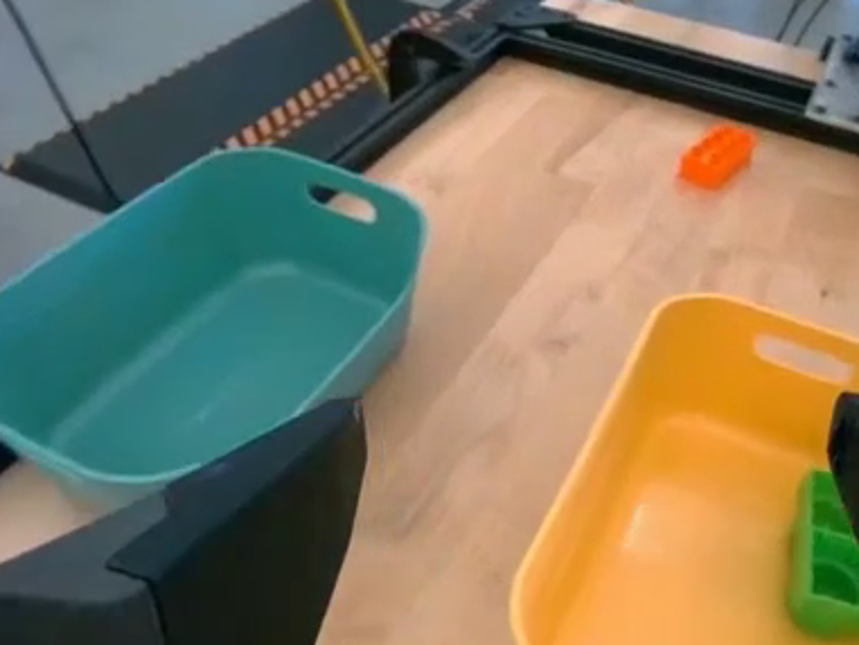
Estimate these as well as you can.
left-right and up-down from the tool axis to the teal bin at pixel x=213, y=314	19.7 cm to the left, 9.4 cm down
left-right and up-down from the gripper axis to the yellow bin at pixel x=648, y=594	4.1 cm to the right, 17.4 cm down
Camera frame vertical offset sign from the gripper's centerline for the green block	down
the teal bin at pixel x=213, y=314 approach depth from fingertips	30.0 cm
